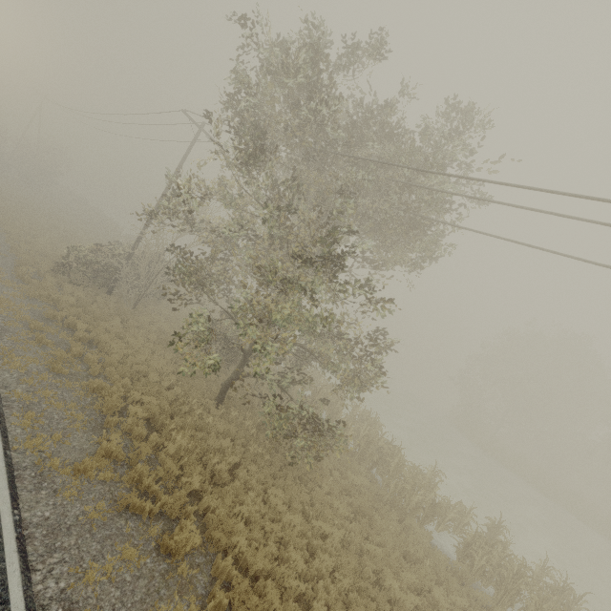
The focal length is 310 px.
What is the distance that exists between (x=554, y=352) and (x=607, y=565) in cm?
2038

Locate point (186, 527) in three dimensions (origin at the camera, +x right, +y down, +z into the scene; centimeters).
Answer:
(-286, 534, 735)

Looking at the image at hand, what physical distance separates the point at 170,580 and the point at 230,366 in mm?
11972

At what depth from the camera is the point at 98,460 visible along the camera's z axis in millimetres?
7965

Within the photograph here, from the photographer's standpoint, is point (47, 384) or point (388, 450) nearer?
point (47, 384)

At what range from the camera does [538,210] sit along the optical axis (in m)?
7.16

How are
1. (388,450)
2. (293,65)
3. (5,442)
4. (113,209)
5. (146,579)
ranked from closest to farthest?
(146,579)
(5,442)
(293,65)
(388,450)
(113,209)

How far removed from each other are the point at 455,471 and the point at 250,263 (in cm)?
2270

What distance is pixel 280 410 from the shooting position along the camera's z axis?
419 inches

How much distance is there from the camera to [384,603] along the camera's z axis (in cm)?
814

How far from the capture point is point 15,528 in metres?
5.70

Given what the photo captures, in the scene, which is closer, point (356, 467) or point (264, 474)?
point (264, 474)

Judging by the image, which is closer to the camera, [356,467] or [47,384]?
[47,384]

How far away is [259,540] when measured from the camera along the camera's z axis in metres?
8.20

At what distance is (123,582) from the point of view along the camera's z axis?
19.3 feet

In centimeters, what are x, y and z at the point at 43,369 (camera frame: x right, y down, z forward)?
(-875, 215, 1020)

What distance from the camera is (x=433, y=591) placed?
9.38 m

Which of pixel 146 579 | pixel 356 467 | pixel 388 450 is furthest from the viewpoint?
pixel 388 450

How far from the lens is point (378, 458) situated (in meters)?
14.6
